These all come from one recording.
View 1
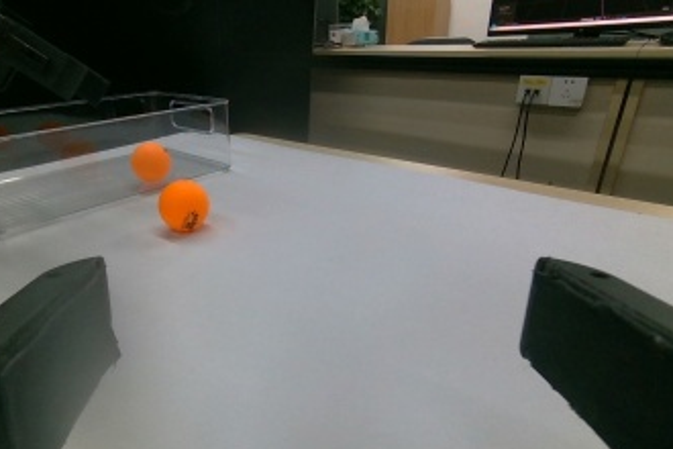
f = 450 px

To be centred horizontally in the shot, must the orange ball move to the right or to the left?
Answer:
right
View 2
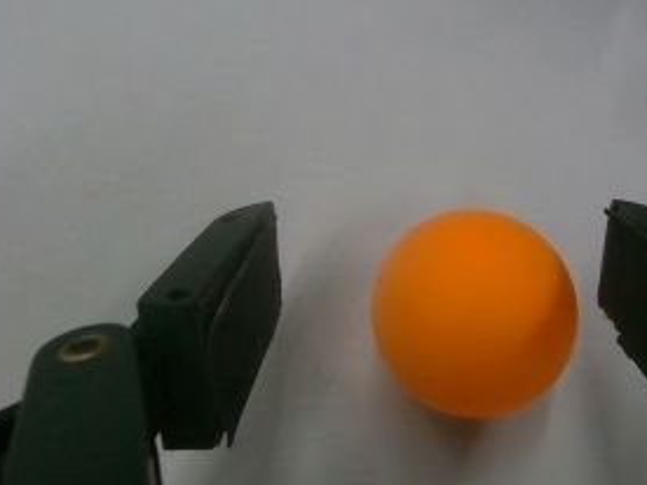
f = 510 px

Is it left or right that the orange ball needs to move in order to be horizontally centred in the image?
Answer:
left
